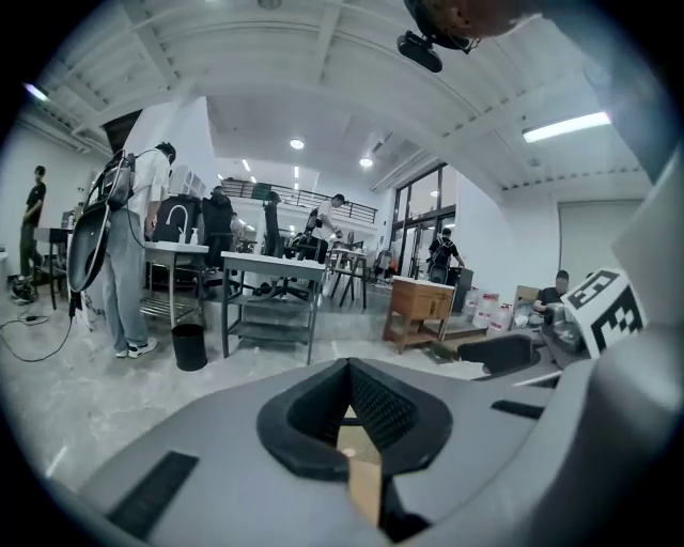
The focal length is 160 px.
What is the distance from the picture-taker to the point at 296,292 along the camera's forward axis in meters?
1.71

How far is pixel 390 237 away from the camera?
21.489 feet

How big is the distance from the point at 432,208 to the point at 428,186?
0.99m

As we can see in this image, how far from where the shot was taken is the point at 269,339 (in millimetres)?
1122

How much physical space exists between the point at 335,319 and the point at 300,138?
643.3cm

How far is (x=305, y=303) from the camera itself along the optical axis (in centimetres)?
135.7

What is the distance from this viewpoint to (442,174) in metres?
4.21

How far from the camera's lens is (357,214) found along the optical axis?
267.81 inches

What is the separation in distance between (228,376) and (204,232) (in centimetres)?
136.0

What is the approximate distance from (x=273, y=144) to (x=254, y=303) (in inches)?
272.56

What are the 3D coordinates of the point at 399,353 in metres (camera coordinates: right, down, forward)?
(0.563, 0.802, 1.535)

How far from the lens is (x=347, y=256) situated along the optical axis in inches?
94.87

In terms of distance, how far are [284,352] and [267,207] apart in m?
1.37

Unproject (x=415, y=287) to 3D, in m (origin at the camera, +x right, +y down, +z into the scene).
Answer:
(0.670, 0.115, 1.462)

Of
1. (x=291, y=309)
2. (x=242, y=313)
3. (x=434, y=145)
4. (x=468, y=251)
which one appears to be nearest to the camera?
(x=291, y=309)

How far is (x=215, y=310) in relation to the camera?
125.6 cm

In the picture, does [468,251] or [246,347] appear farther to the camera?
[468,251]

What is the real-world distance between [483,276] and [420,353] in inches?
97.11

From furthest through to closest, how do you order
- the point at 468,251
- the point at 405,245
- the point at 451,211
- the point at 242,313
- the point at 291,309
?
1. the point at 405,245
2. the point at 451,211
3. the point at 468,251
4. the point at 242,313
5. the point at 291,309

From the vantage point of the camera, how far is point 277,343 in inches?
53.32

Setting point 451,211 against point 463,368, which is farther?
point 451,211

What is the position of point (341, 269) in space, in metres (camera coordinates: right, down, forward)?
(-0.041, -0.076, 1.995)

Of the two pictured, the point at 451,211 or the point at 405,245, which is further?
the point at 405,245
